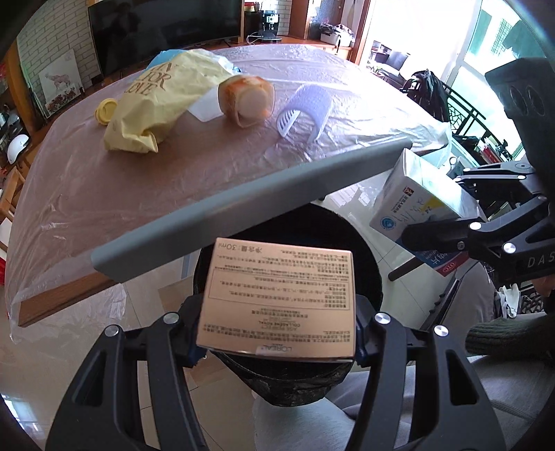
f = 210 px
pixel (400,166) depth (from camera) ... 112 millimetres
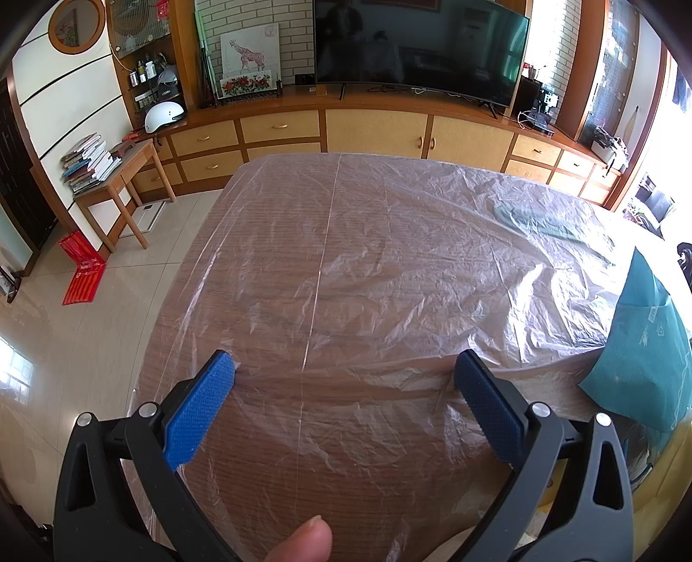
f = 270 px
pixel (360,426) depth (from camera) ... 94 millimetres
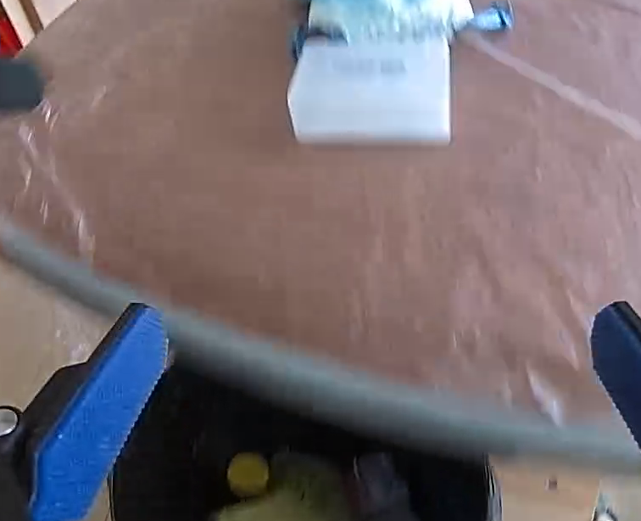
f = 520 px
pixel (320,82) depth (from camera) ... 254 millimetres
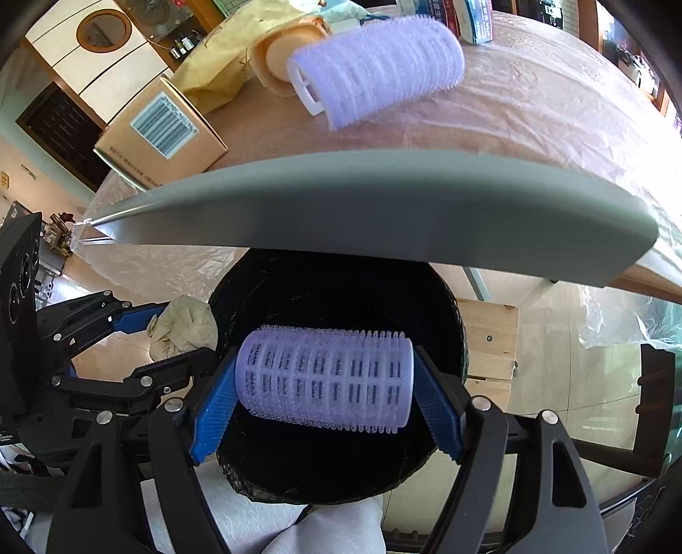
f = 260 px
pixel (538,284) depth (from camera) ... 719 millimetres
